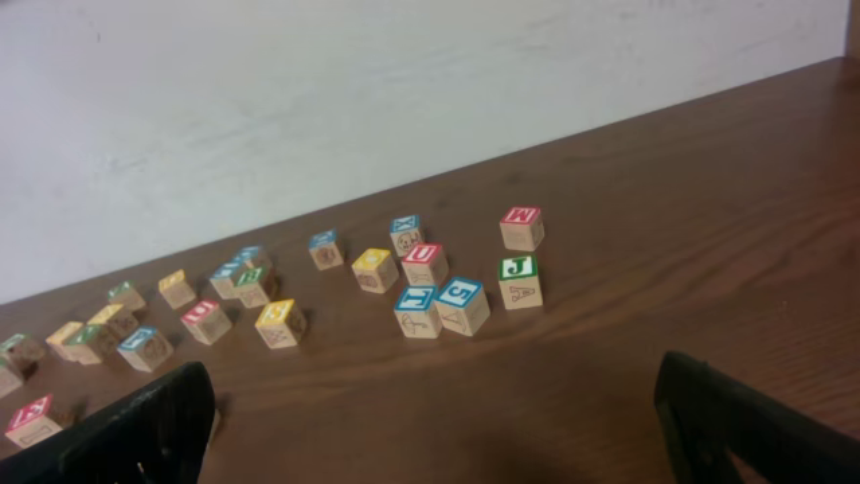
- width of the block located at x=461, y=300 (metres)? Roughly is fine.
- About 0.04 m.
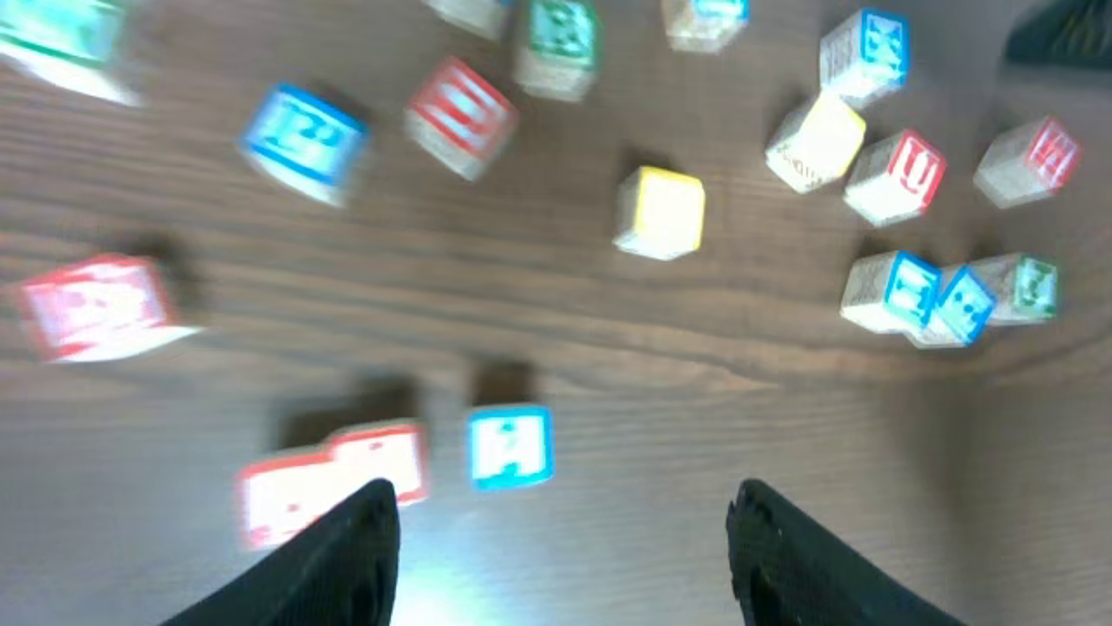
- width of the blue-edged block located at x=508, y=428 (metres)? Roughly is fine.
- About 0.03 m.
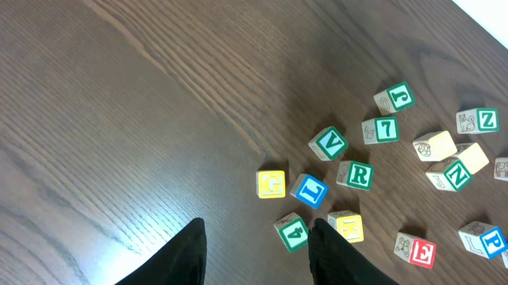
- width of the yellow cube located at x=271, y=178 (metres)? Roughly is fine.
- About 0.03 m.
